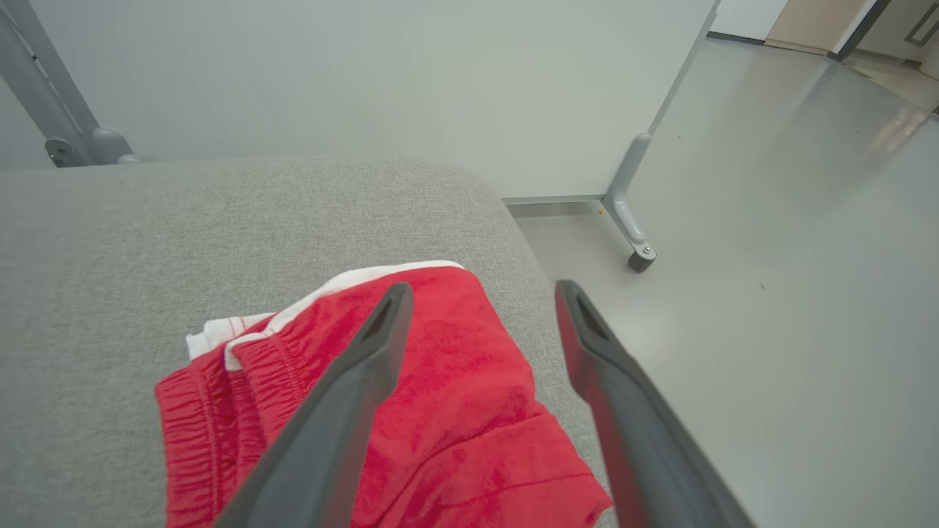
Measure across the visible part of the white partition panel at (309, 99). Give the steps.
Actual span: about 95.6 cm
Endpoints: (85, 99), (664, 99)
Span in pixels = 664 - 85 = 579 px
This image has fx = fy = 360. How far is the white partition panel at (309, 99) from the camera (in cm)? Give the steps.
Depth = focal length * actual span / span in pixels = 360 * 95.6 / 579 = 59.4 cm
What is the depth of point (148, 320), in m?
0.19
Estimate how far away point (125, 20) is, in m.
0.43
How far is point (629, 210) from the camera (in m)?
0.87
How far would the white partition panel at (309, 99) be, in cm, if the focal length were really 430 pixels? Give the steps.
Depth = focal length * actual span / span in pixels = 430 * 95.6 / 579 = 71.0 cm
